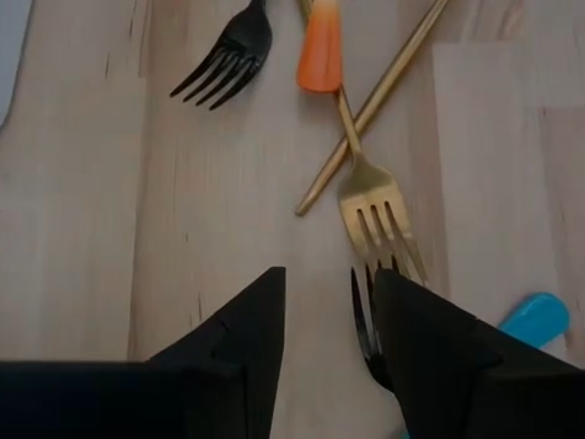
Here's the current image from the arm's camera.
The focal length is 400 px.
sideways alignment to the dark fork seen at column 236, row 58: Left: 1.6 inches
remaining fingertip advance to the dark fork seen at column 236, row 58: 4.2 inches
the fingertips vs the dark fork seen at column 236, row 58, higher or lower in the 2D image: Lower
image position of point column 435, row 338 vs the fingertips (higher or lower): Lower
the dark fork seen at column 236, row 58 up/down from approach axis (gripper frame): Up: 2.5 inches
